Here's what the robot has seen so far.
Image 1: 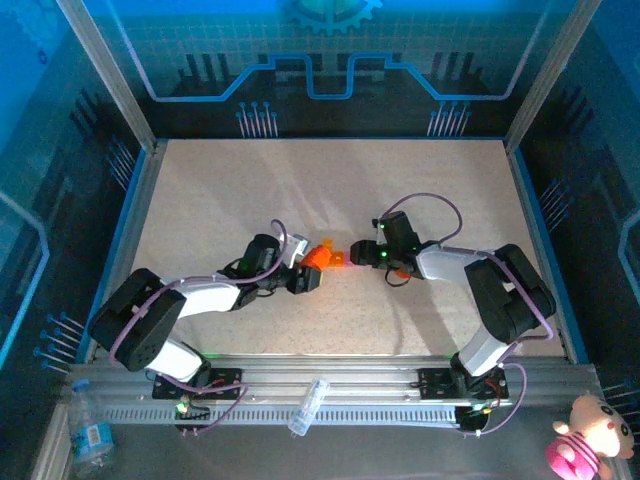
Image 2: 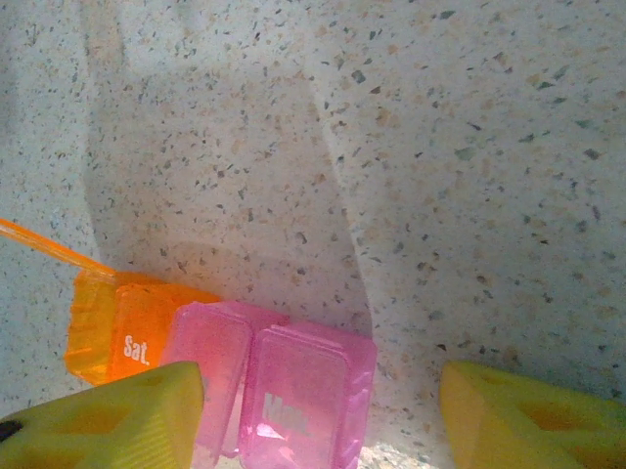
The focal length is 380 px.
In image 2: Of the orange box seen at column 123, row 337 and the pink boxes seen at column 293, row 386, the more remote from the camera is the orange box.
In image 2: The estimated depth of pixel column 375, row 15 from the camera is 11 cm.
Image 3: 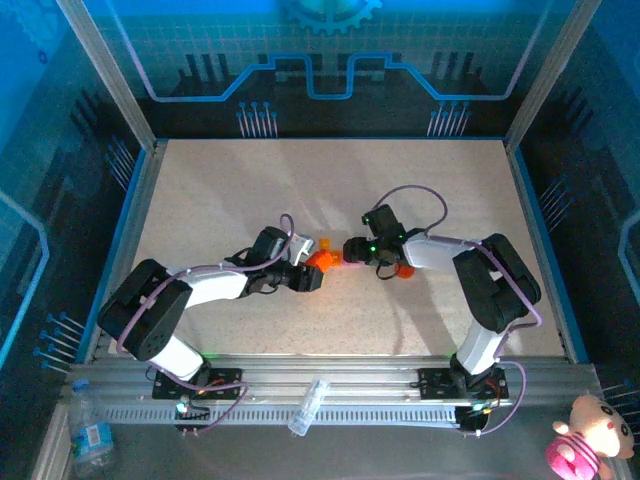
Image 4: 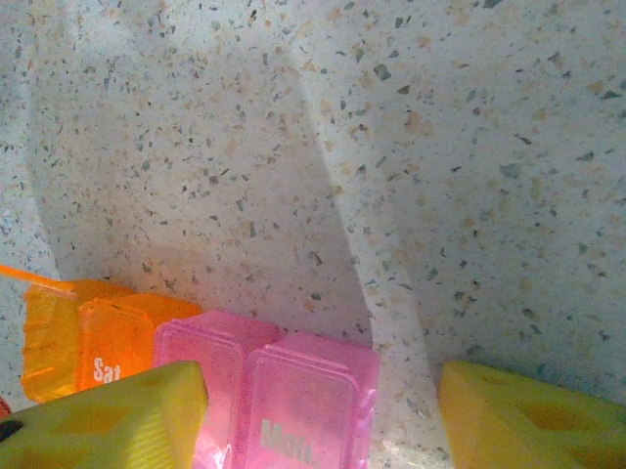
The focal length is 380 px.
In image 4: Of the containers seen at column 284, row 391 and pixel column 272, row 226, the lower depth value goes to the containers seen at column 284, row 391.
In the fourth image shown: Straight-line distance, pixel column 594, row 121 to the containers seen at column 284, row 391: 9 cm.
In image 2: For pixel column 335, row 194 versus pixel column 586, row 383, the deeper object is pixel column 335, row 194.
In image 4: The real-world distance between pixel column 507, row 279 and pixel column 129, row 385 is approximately 9 cm.
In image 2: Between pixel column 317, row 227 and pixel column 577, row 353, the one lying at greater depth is pixel column 317, row 227.
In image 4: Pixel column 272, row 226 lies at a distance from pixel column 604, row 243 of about 8 cm.
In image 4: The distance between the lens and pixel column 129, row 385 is 8 cm.
